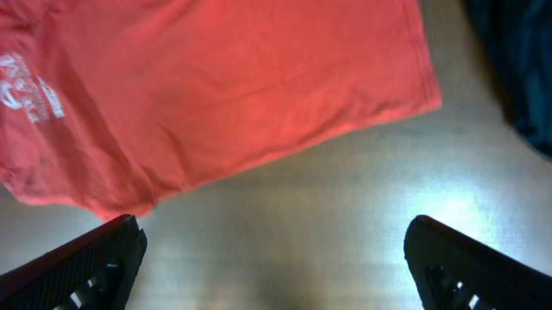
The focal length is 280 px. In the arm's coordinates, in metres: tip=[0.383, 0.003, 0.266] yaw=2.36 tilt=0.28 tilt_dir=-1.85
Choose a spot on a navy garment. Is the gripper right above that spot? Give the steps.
Navy garment: at (512, 21)
Spot straight below the gripper: (304, 141)
Offset right in the picture ≈ 0.191 m
Offset up in the picture ≈ 0.125 m
Picture right, in the arm's axes = (cos(yaw), sin(yaw)) = (cos(2.36), sin(2.36)) = (-0.710, 0.704)
Picture up, in the arm's axes = (-sin(yaw), cos(yaw)) = (-0.704, -0.710)
Move = offset right · picture right + offset up · picture up = 0.191 · (-0.710, 0.704) + 0.125 · (-0.704, -0.710) = (-0.224, 0.046) m
New position = tip + move = (0.383, 0.003) + (-0.224, 0.046) = (0.159, 0.049) m
Length of the move = √((-0.224)² + 0.046²) = 0.229 m
Lined up (within 0.02 m)? 0.229 ≥ 0.02, so no
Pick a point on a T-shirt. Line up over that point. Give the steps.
T-shirt: at (166, 93)
Spot straight below the gripper: (304, 141)
Offset right in the picture ≈ -0.191 m
Offset up in the picture ≈ 0.063 m
Picture right, in the arm's axes = (cos(yaw), sin(yaw)) = (cos(2.36), sin(2.36)) = (-0.710, 0.704)
Picture up, in the arm's axes = (-sin(yaw), cos(yaw)) = (-0.704, -0.710)
Move = offset right · picture right + offset up · picture up = -0.191 · (-0.710, 0.704) + 0.063 · (-0.704, -0.710) = (0.091, -0.179) m
New position = tip + move = (0.383, 0.003) + (0.091, -0.179) = (0.474, -0.176) m
Length of the move = √(0.091² + (-0.179)²) = 0.201 m
Lined up before the move (within 0.02 m)? 0.201 ≥ 0.02, so no
